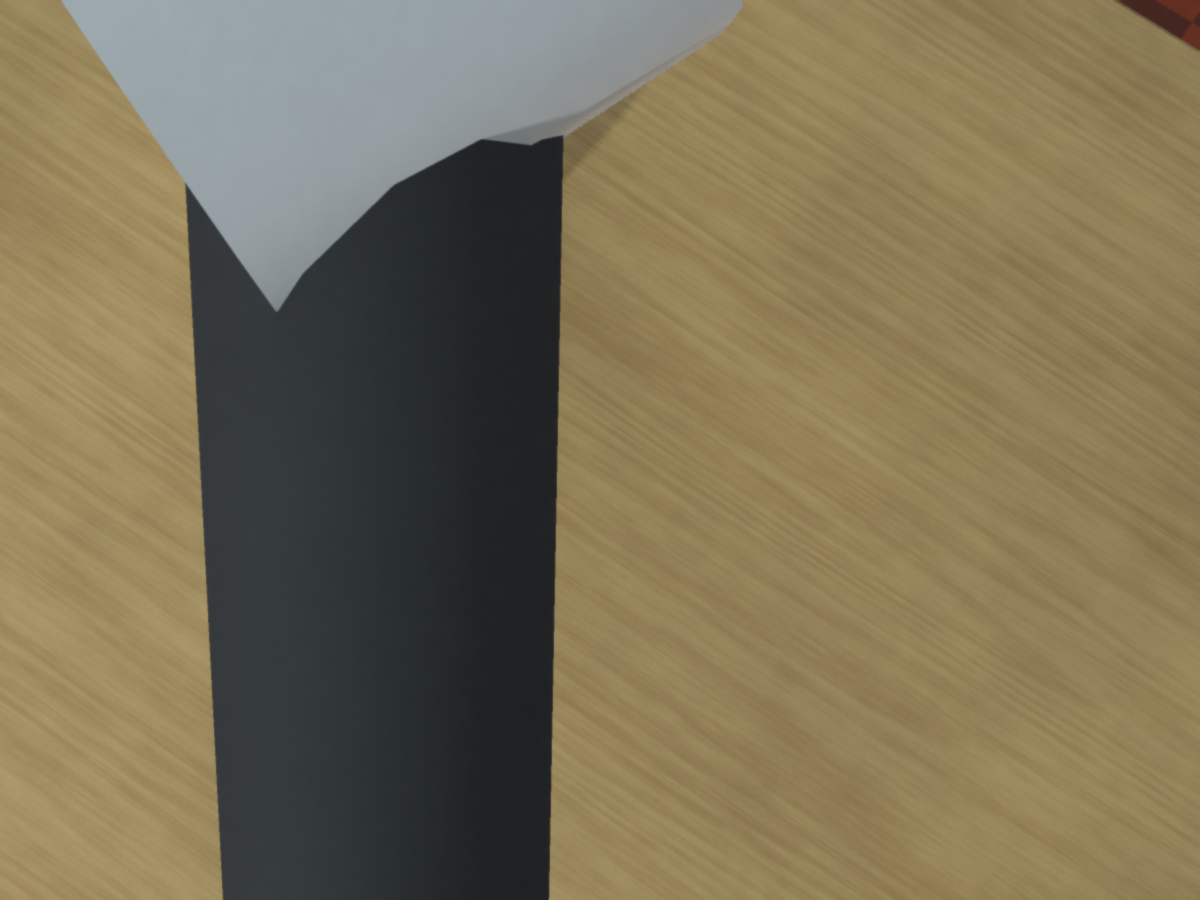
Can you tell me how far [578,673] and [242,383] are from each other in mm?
284

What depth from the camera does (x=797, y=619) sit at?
1.679 ft

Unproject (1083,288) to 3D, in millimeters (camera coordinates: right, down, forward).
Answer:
(150, -50, 530)

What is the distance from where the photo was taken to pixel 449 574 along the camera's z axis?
0.247 meters

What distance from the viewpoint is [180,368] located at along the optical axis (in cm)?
52.6

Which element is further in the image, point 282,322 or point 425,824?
point 425,824

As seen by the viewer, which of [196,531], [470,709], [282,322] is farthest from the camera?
[196,531]

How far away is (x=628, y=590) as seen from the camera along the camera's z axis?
1.685 ft

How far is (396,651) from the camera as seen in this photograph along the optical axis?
247mm

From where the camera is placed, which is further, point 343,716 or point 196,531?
point 196,531

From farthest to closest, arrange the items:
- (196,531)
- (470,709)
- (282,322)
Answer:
(196,531) → (470,709) → (282,322)

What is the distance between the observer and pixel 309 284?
230 mm

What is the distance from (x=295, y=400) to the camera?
0.775 feet

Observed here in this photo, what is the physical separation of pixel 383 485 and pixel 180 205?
0.324 metres

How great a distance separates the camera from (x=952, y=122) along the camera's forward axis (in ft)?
1.769

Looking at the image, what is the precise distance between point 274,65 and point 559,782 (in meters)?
0.330

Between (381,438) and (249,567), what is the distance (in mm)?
30

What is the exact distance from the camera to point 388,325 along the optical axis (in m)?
0.232

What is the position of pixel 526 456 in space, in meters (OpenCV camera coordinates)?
(-0.011, 0.001, 0.252)

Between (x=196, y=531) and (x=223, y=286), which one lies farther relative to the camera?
(x=196, y=531)

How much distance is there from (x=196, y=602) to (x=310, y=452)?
0.291 m

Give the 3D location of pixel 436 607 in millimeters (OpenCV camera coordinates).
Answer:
(-24, 23, 248)
